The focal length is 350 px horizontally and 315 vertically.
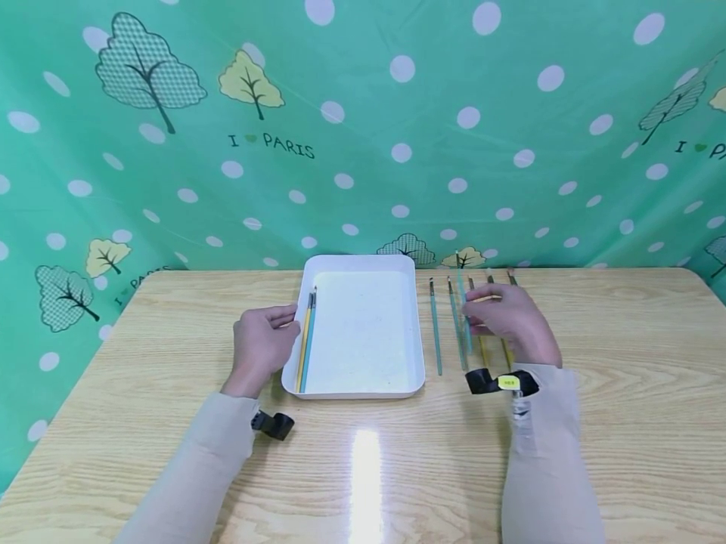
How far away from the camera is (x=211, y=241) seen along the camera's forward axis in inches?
23.75

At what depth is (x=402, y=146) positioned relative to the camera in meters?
0.436

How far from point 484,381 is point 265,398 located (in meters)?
0.295

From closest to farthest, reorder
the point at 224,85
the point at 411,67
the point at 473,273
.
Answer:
1. the point at 411,67
2. the point at 224,85
3. the point at 473,273

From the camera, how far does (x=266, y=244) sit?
603 mm

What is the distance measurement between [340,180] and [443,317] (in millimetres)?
282

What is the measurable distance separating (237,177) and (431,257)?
1.102 feet

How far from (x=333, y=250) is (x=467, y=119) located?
317 millimetres

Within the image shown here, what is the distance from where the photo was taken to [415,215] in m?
0.528

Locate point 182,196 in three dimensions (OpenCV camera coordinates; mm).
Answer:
(-259, -120, 525)

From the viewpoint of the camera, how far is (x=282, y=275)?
0.648m

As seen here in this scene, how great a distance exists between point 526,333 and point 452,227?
0.238m

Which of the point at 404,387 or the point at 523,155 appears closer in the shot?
the point at 523,155

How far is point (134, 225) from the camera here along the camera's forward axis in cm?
59.8

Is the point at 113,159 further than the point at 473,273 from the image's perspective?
No

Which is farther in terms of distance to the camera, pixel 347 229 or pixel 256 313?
pixel 347 229

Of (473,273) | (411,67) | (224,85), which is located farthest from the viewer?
(473,273)

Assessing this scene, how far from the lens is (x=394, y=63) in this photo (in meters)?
0.366

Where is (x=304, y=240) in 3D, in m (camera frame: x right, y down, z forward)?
(-0.098, -0.059, 0.603)

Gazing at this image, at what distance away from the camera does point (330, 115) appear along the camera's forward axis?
16.06 inches

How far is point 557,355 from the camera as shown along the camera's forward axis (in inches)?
14.11

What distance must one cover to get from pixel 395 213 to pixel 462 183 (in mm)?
107

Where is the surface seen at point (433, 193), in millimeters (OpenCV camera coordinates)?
(99, -123, 492)
